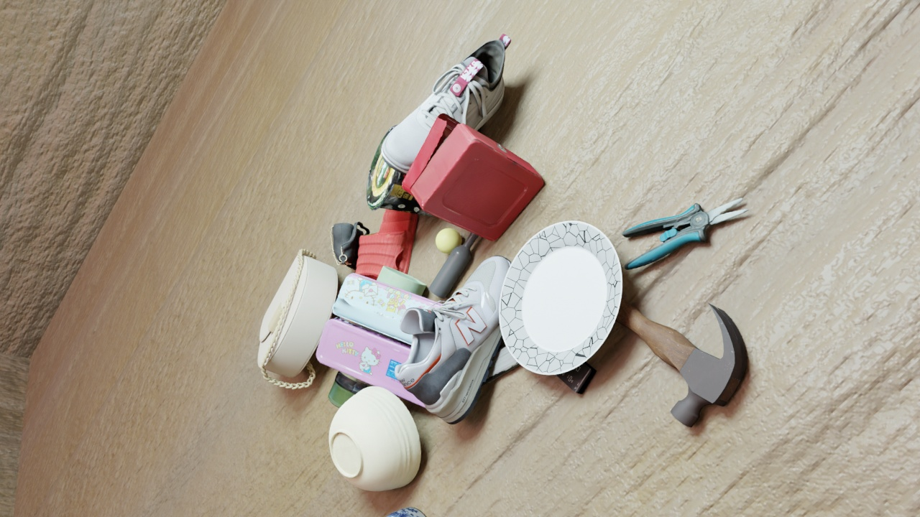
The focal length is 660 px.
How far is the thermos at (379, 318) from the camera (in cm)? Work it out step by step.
Opposite edges: (399, 271), (331, 402)
True size across the view ≈ 23.2 cm
Size in the image = sqrt((399 - 331)^2 + (402 - 271)^2) = 148 px
Distance = focal length * true size / size in the image = 660 * 23.2 / 148 = 103.5 cm
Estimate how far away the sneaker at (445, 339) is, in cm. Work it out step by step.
Opposite edges: (476, 269), (458, 423)
True size across the view ≈ 20.4 cm
Size in the image = sqrt((476 - 458)^2 + (423 - 269)^2) = 155 px
Distance = focal length * true size / size in the image = 660 * 20.4 / 155 = 86.9 cm
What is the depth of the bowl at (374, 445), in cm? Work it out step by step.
Opposite edges: (374, 386), (374, 491)
True size across the view ≈ 14.9 cm
Size in the image = 491 - 386 = 105 px
Distance = focal length * true size / size in the image = 660 * 14.9 / 105 = 93.7 cm
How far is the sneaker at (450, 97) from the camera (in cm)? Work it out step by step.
Opposite edges: (385, 162), (510, 38)
True size across the view ≈ 25.6 cm
Size in the image = sqrt((510 - 385)^2 + (162 - 38)^2) = 176 px
Distance = focal length * true size / size in the image = 660 * 25.6 / 176 = 96.0 cm
